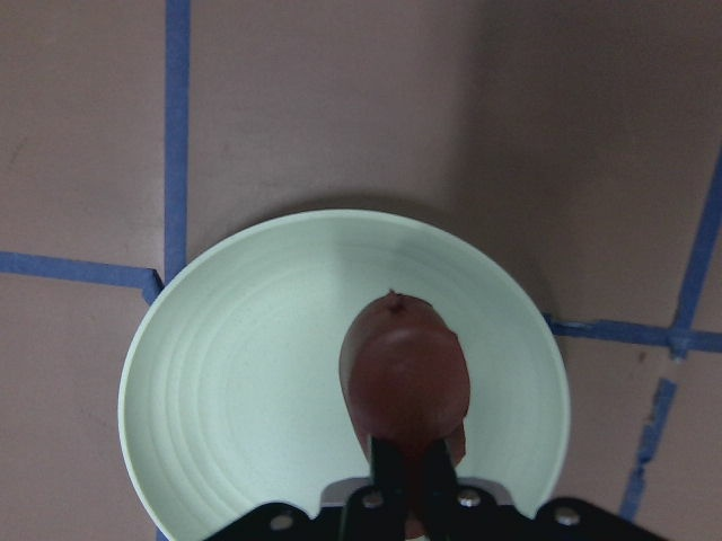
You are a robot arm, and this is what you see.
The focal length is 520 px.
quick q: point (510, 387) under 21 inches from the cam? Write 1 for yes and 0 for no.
1
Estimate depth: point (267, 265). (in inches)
9.1 inches
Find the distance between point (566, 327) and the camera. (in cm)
24.8 centimetres
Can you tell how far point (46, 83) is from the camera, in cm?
22.2 centimetres
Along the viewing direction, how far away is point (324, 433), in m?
0.258 metres
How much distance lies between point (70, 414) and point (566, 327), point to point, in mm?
247 millimetres
